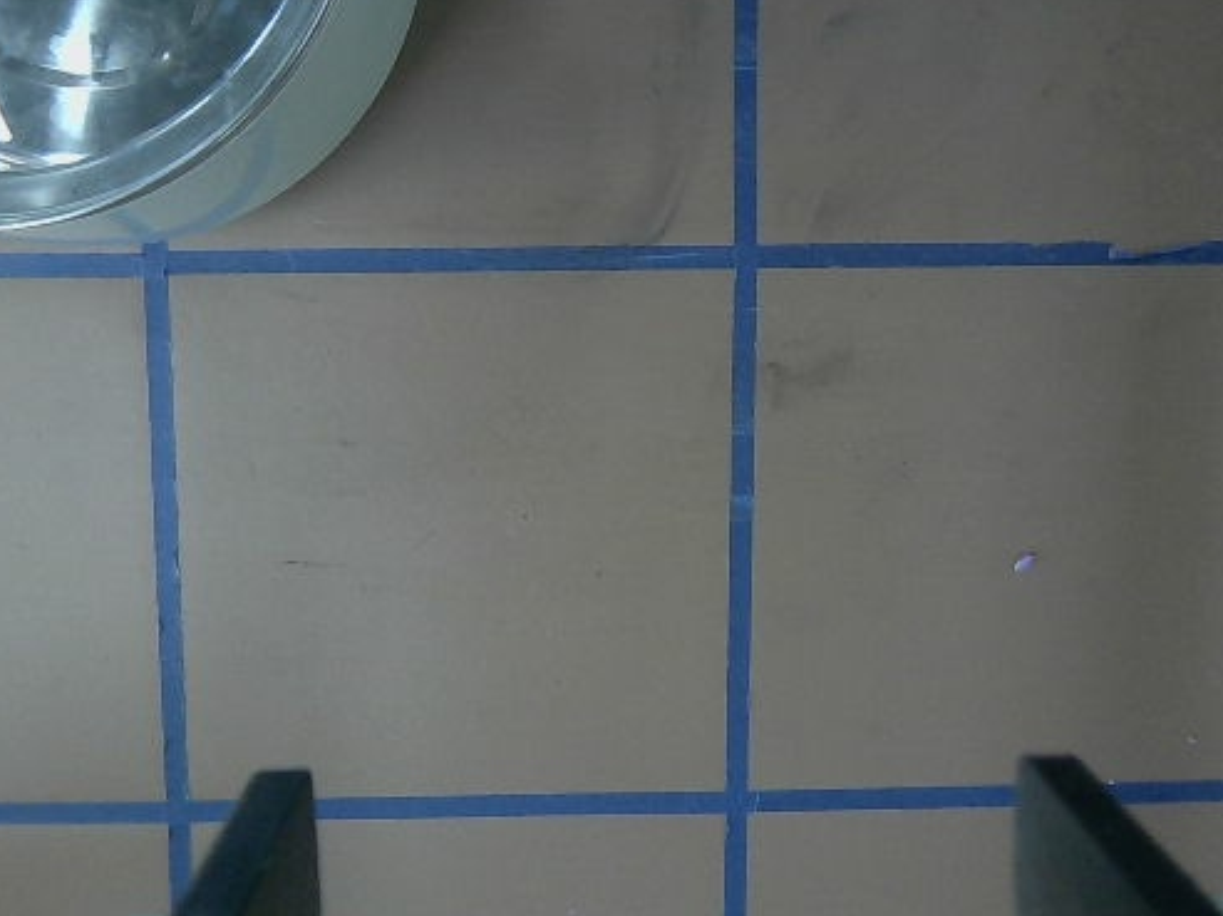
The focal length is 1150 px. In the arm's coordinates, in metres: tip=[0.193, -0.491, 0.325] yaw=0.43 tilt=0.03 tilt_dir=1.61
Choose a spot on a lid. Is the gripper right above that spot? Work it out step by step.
Lid: at (16, 50)
Where the gripper would land: (592, 454)
Offset right in the image ≈ -0.195 m
Offset up in the image ≈ 0.152 m
Image right, in the arm's axes = (cos(yaw), sin(yaw)) = (cos(0.43), sin(0.43)) = (0.909, 0.417)
Image up, in the arm's axes = (-sin(yaw), cos(yaw)) = (-0.417, 0.909)
Move = offset right × image right + offset up × image up = -0.195 × (0.909, 0.417) + 0.152 × (-0.417, 0.909) = (-0.241, 0.057) m
Goal = tip + move = (0.193, -0.491) + (-0.241, 0.057) = (-0.048, -0.434) m
Distance to move = √((-0.241)² + 0.057²) = 0.248 m
Lined up (within 0.02 m)? 0.248 ≥ 0.02, so no
